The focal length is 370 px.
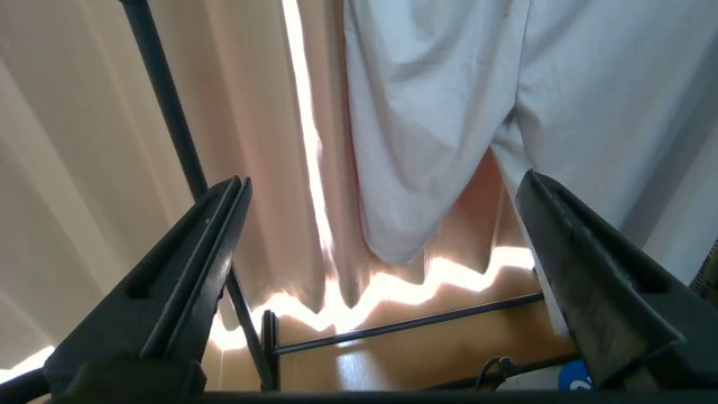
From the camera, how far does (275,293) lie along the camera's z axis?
0.920 meters

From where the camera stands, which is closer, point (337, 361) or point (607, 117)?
point (607, 117)

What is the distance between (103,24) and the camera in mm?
514

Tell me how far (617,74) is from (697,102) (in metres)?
0.072

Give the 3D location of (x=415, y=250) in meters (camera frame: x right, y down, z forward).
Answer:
(0.116, 0.097, 0.700)

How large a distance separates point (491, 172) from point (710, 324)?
2.359 feet

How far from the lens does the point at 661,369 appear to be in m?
0.084

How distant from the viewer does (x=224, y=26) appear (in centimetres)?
55.2

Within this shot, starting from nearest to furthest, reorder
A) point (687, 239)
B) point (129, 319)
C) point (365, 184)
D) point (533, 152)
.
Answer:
point (129, 319)
point (687, 239)
point (533, 152)
point (365, 184)

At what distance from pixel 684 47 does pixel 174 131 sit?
0.517m

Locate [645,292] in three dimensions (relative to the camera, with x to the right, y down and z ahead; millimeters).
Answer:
(82, 26, 101)

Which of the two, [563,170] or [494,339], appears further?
[494,339]

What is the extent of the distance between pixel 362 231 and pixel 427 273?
27.5cm

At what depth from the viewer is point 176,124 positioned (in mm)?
412

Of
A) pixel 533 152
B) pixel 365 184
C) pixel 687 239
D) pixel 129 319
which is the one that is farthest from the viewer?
pixel 365 184

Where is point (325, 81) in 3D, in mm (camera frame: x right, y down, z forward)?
(-45, -186, 573)

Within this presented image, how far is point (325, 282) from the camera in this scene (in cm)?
86.7

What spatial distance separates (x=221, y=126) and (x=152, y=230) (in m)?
0.269

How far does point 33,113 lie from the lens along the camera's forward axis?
51.8 centimetres

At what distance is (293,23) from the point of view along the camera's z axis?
532 millimetres

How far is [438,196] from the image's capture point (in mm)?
582

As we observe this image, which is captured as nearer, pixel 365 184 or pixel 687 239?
pixel 687 239

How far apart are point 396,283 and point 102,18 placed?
30.83 inches
